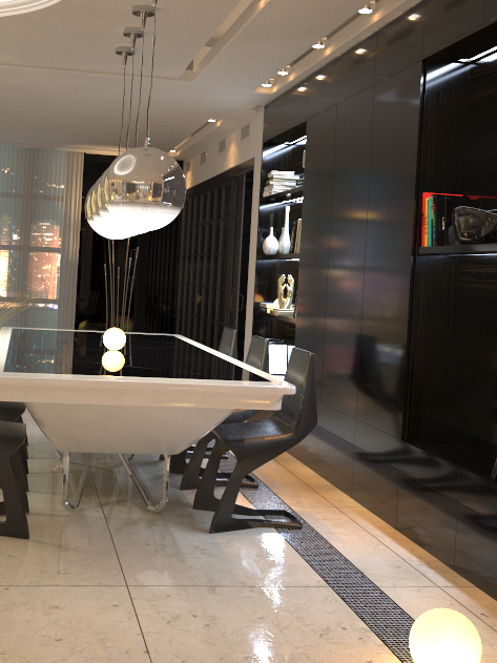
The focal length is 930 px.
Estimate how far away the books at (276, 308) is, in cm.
747.1
